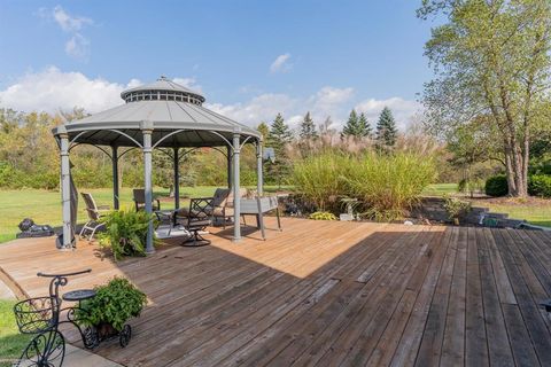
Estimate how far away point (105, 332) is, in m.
2.311
